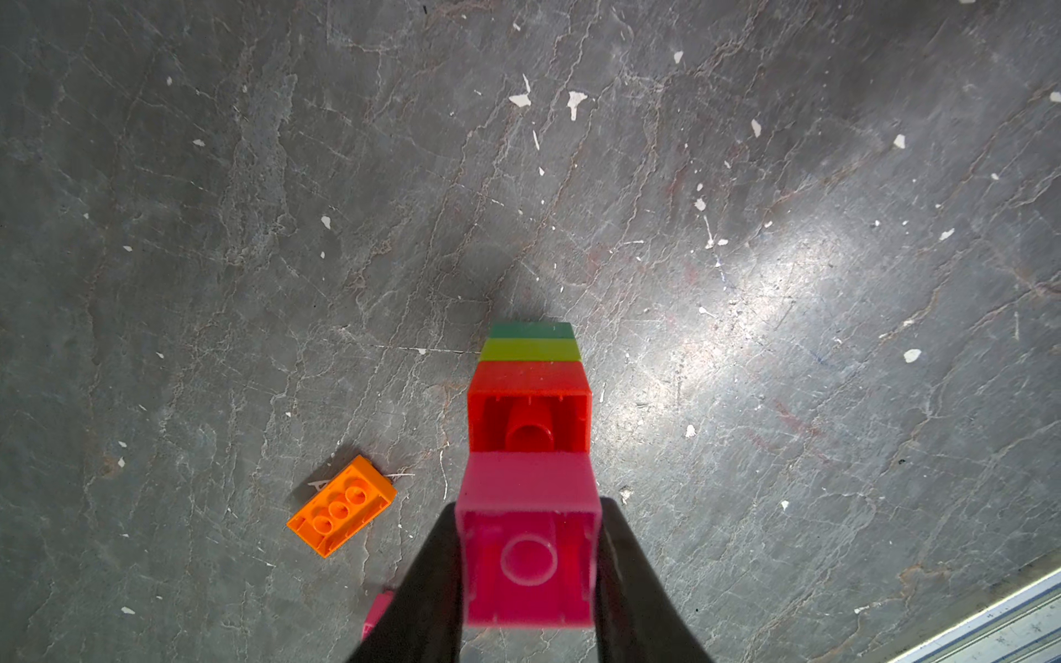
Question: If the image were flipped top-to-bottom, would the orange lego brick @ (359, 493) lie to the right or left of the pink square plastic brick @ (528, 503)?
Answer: left

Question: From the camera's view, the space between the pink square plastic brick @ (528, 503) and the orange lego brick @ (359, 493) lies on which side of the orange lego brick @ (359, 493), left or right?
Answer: right

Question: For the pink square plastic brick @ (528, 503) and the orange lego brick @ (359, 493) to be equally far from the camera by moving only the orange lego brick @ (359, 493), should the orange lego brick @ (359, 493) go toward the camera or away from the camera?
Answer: toward the camera

